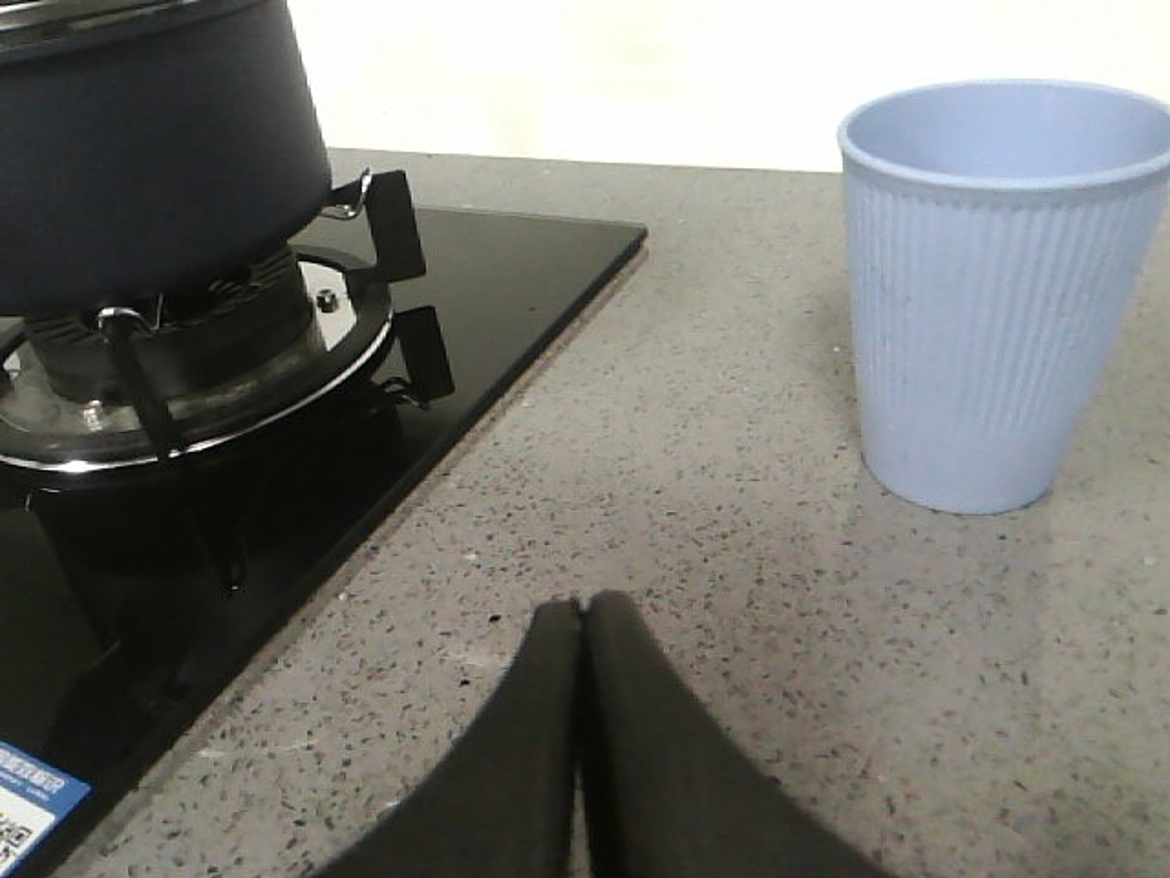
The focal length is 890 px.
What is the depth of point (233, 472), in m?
0.32
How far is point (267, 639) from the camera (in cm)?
25.6
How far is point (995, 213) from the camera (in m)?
0.20
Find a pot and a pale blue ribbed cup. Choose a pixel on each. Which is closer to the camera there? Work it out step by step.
Pot: at (165, 150), depth ≈ 28.7 cm
Pale blue ribbed cup: at (1006, 200), depth ≈ 19.9 cm
Depths: 19.9 < 28.7
Closer to the camera: pale blue ribbed cup
